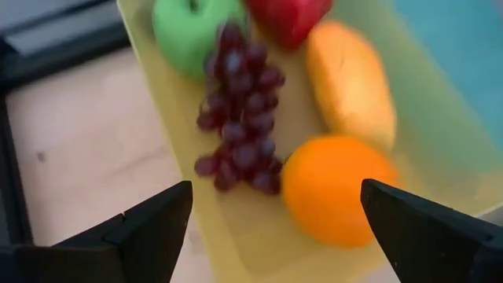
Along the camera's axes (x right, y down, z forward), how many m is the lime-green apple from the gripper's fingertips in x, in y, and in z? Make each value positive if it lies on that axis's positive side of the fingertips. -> [-0.056, -0.106, 0.067]
